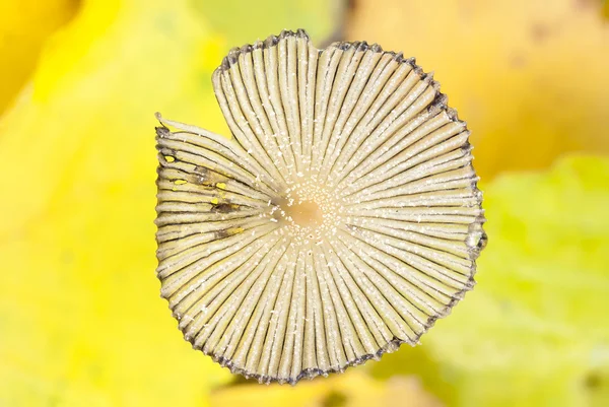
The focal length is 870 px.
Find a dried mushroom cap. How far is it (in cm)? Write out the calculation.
Pixel: (315, 210)
Endpoints: (226, 365), (403, 58)
Apparent span = √((403 − 226)² + (365 − 58)²) = 354 px
Physical span ≈ 2.2 cm
Distance = focal length × physical span / apparent span = 870 × 2.2 / 354 = 5.4 cm
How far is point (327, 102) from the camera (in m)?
0.05
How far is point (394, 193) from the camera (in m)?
0.05
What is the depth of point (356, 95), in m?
0.05
